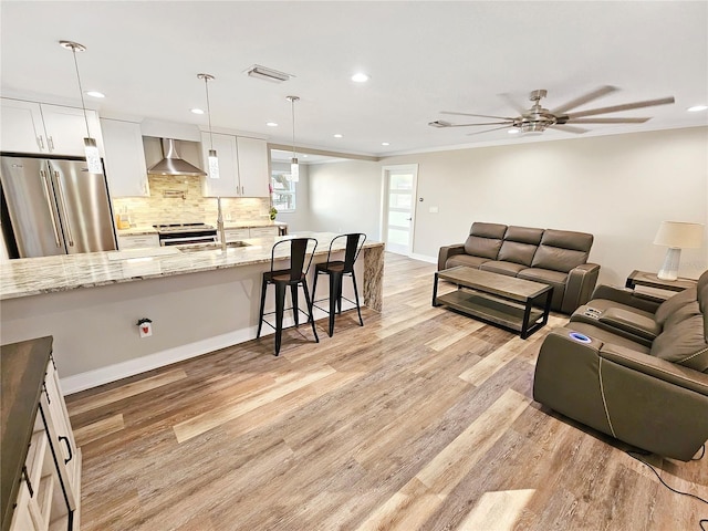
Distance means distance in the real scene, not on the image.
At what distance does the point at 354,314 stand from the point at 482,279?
1.64 metres

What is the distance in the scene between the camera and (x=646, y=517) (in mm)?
1499

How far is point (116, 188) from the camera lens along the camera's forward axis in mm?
4004

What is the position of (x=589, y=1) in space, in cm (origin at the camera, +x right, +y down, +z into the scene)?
(111, -125, 143)

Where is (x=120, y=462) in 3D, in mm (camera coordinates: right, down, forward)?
(-1325, 1119, 1708)

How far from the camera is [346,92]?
277 centimetres

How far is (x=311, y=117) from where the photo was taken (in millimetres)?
3748

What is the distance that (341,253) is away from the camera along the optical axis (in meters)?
3.58

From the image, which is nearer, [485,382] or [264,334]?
[485,382]

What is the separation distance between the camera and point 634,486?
1658mm

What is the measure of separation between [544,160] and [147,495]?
585cm

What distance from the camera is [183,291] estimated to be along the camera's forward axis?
2605 mm

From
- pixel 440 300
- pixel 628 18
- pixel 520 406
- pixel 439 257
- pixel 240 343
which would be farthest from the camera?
pixel 439 257

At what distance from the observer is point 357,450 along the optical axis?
1837 mm

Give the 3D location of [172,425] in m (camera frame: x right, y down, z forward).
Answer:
(-1.20, 1.05, 1.99)

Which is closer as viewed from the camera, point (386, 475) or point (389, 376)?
point (386, 475)

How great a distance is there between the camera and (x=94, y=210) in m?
3.56

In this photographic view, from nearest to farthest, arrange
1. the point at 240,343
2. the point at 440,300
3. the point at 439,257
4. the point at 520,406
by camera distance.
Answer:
the point at 520,406 → the point at 240,343 → the point at 440,300 → the point at 439,257

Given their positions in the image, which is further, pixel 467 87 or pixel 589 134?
pixel 589 134

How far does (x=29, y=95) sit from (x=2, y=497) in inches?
159

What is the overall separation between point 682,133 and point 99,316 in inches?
248

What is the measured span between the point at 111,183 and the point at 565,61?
5001 mm

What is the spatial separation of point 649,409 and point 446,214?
4.78 metres
